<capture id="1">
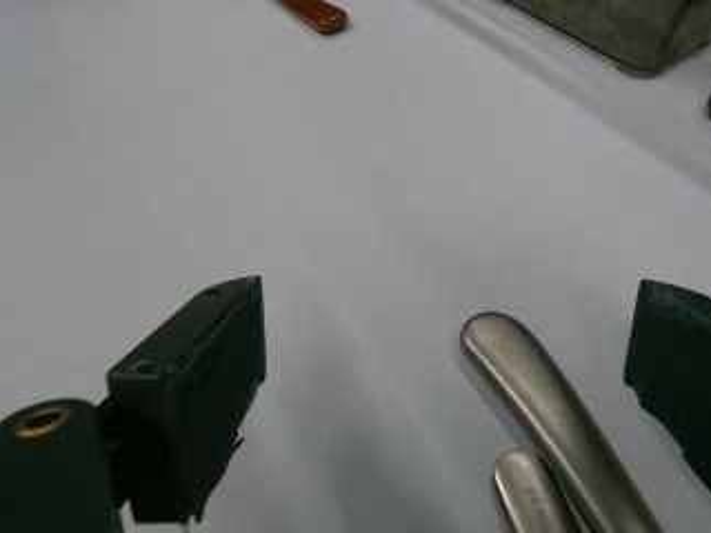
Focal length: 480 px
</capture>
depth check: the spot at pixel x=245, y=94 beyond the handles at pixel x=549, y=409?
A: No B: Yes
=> B
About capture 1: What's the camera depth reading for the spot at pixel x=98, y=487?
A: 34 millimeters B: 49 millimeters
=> B
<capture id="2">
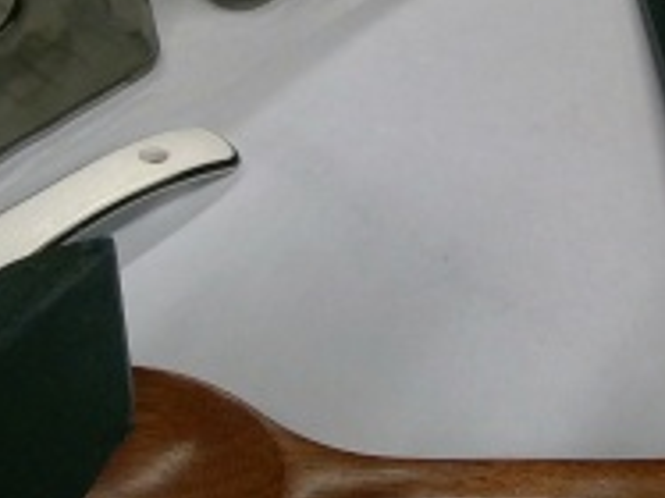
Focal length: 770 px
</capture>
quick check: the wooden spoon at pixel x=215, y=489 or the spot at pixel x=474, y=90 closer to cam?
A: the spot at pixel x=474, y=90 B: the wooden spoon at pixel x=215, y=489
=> B
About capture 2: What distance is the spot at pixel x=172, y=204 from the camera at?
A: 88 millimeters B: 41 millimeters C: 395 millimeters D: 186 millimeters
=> D
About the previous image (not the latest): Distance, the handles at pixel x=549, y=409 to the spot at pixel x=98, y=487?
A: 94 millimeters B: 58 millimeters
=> A
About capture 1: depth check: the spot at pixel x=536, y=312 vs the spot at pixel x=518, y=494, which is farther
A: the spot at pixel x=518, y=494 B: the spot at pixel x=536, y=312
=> B
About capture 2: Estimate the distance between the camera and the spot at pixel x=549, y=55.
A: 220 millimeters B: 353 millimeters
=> A
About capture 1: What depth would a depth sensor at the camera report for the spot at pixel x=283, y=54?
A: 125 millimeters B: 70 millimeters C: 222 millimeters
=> C
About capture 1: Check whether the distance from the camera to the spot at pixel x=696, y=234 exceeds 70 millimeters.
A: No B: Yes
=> B
